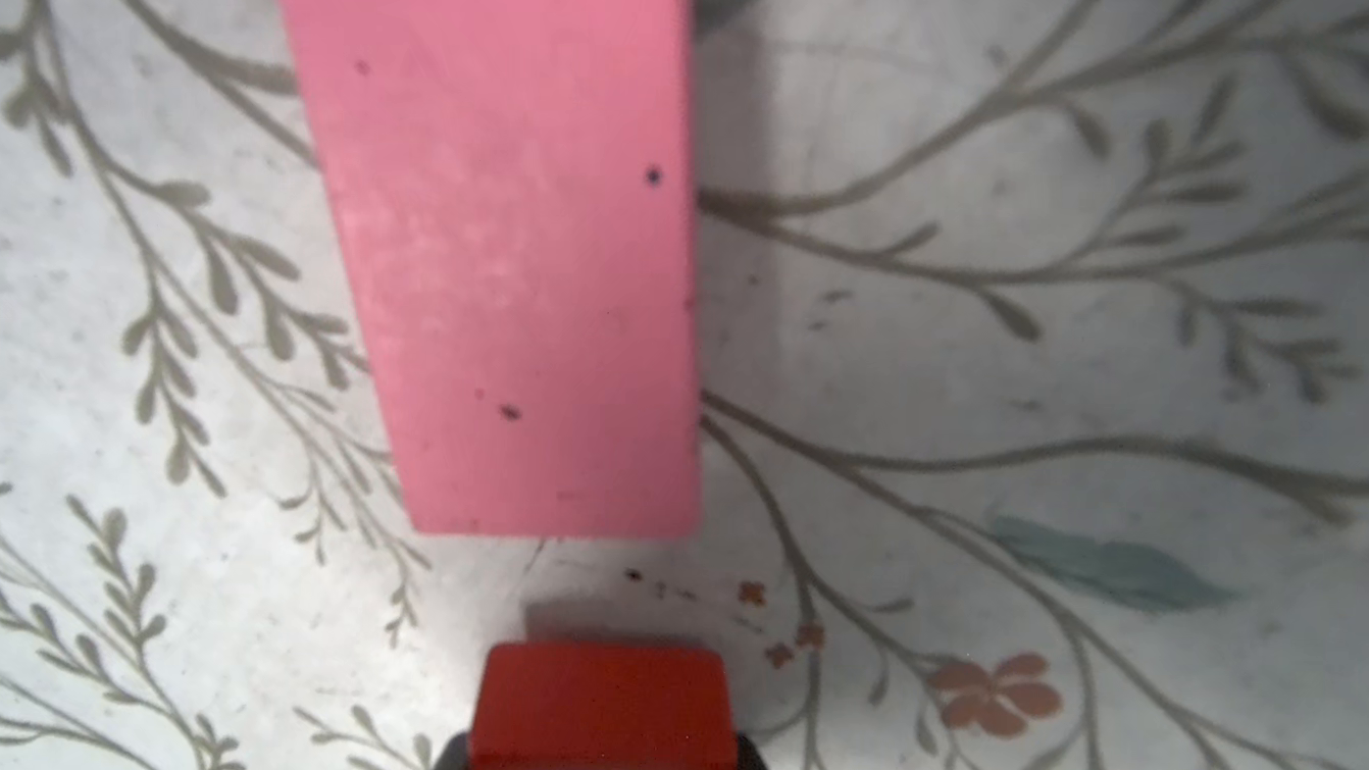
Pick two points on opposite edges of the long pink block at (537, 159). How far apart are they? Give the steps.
Real size ≈ 2.8 cm
Edges: (320, 164), (691, 156)
Size in the image = √((691 - 320)² + (164 - 156)²) = 371 px
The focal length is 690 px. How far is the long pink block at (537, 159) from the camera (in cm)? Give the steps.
Depth = focal length · real size / size in the image = 690 · 2.8 / 371 = 5.2 cm
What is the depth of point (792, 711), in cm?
9.3
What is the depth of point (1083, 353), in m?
0.066
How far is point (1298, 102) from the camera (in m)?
0.055
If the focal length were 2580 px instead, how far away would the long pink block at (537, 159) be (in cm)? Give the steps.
Depth = focal length · real size / size in the image = 2580 · 2.8 / 371 = 19.5 cm
